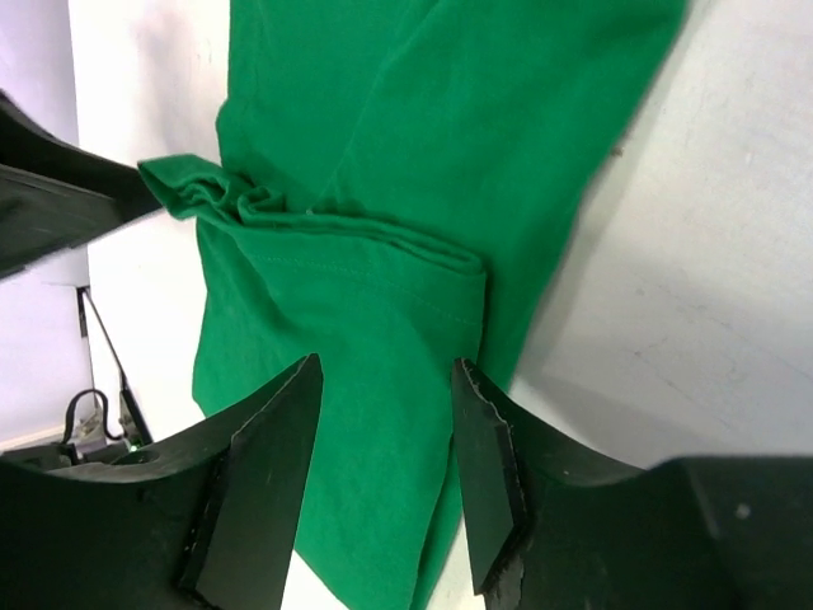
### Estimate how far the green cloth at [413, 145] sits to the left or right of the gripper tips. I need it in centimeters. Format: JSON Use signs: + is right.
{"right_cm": 0.8}

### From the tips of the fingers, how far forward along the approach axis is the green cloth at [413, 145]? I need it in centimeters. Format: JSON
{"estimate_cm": 6.0}

